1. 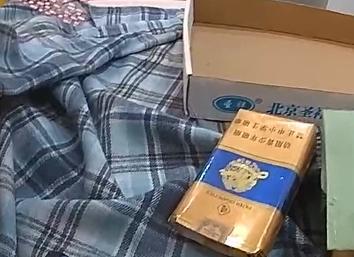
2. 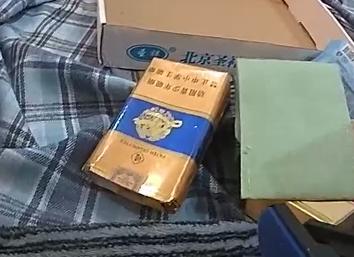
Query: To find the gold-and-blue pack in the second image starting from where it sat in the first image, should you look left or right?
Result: left
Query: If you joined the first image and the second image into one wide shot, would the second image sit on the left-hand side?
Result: no
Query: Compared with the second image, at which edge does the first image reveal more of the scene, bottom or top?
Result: top
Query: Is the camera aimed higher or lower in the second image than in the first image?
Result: lower
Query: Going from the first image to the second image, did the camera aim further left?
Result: no
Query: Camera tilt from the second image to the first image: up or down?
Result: up
